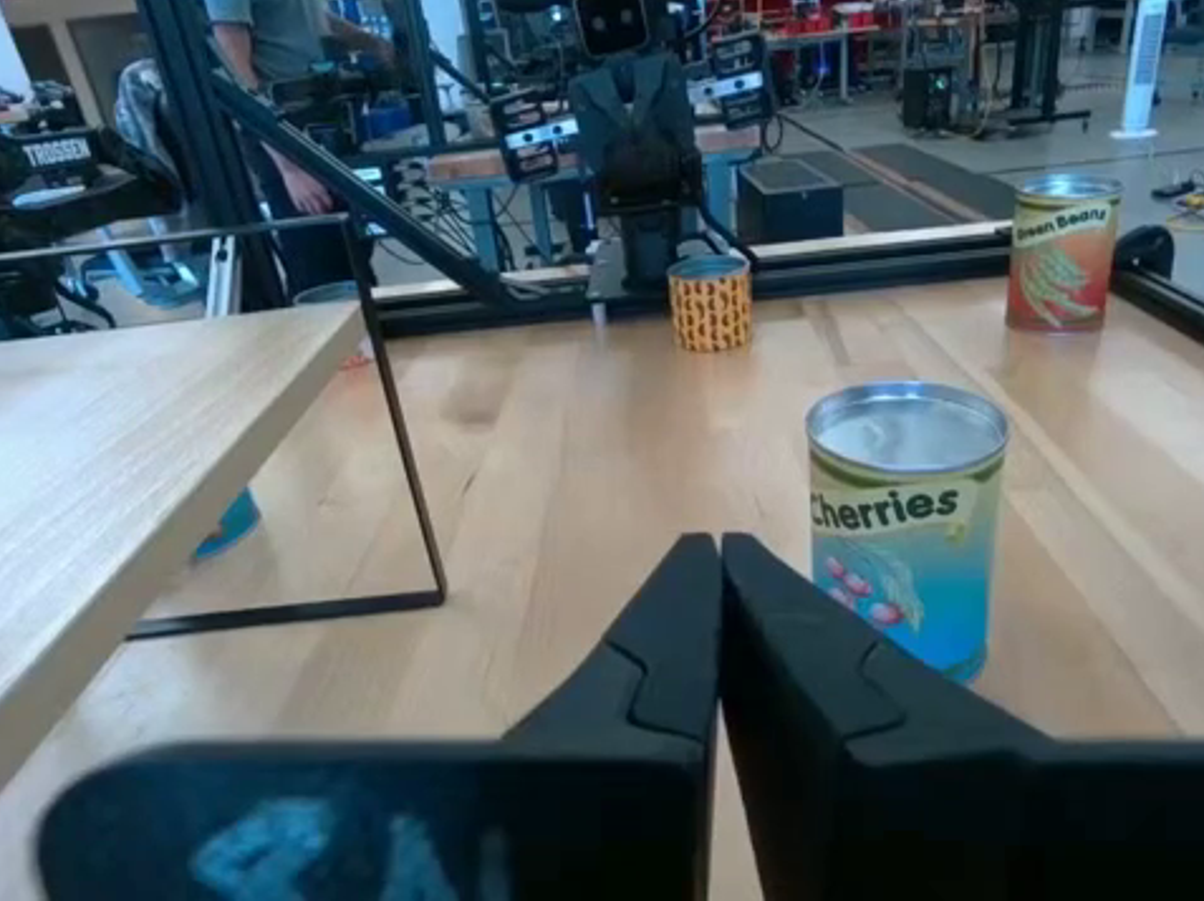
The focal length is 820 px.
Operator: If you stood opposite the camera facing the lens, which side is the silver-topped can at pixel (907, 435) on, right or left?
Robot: Left
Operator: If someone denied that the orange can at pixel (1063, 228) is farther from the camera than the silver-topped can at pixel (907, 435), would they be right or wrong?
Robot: Wrong
